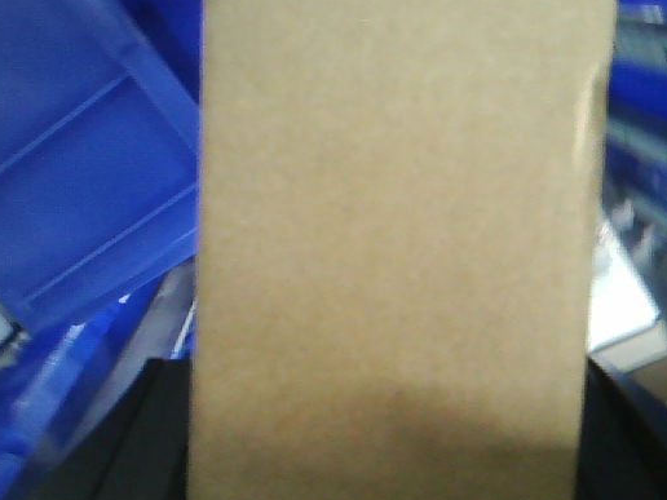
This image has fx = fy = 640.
**Question:** Checking: how far is the cardboard box at x=397, y=247 from my camera right now in mm? Reply in plain English.
**Answer:** Roughly 81 mm.

**Question:** Point x=482, y=388 — depth in mm? Reply in plain English.
**Answer:** Around 82 mm.

**Question:** Distance, the cardboard box at x=397, y=247 to point x=181, y=443 in mm? Reply in plain English.
**Answer:** Straight line: 38 mm.

**Question:** Depth estimate for point x=384, y=16, please. (Unit: mm) Reply in plain English.
**Answer:** Estimated at 77 mm.

**Question:** Looking at this photo, what's the depth of point x=254, y=438 in mm? Reply in plain English.
**Answer:** Close to 85 mm.

**Question:** What's the camera depth reading for point x=181, y=443 in mm? Reply in plain English.
**Answer:** Roughly 86 mm from the viewpoint.

**Question:** Distance, point x=260, y=127 to point x=534, y=492 in mm? Reply in plain English.
**Answer:** I'd say 58 mm.

**Question:** Tell me the distance from the camera to point x=534, y=492. (Unit: mm) Reply in plain English.
**Answer:** 82 mm, roughly.

